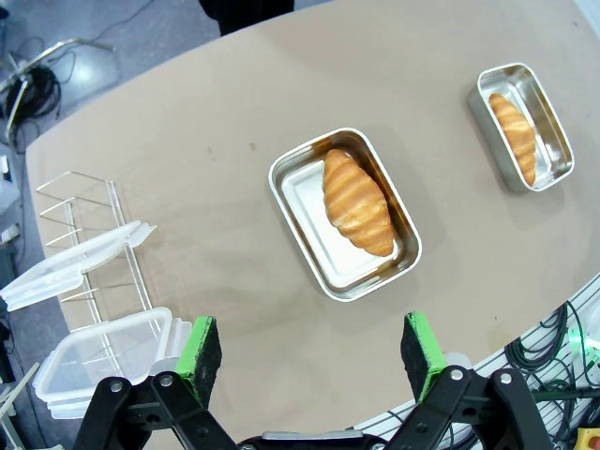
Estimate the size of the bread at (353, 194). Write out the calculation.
Real size ≈ 12.5 cm
Edge pixels: (343, 152), (367, 252)
Size in the image = sqrt((367 - 343)^2 + (252 - 152)^2) = 103 px
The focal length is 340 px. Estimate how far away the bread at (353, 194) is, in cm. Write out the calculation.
Distance = focal length * real size / size in the image = 340 * 12.5 / 103 = 41.3 cm
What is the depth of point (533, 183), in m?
0.411
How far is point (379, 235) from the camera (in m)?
0.396
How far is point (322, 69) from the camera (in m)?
0.449
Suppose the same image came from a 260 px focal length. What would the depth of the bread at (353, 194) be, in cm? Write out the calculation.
Distance = focal length * real size / size in the image = 260 * 12.5 / 103 = 31.6 cm
